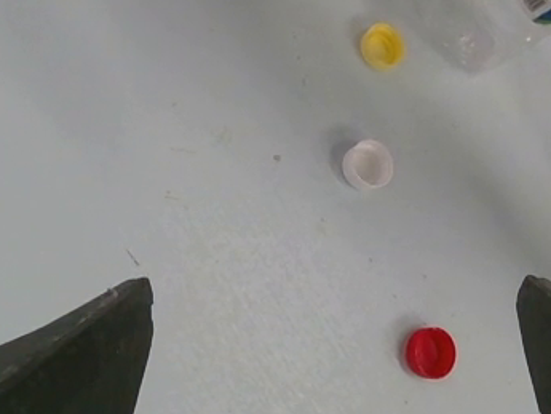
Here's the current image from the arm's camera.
Guess how far the bottle caps located at (x=368, y=162) is from the lens.
A) 81 cm B) 40 cm
-> B) 40 cm
What's the camera's distance to the surface at (x=219, y=219)?
A) 54 cm B) 36 cm
-> B) 36 cm
Which is closer to the camera if you compare the surface at (x=495, y=205) and the surface at (x=329, y=242)?
A) the surface at (x=495, y=205) B) the surface at (x=329, y=242)
-> B) the surface at (x=329, y=242)
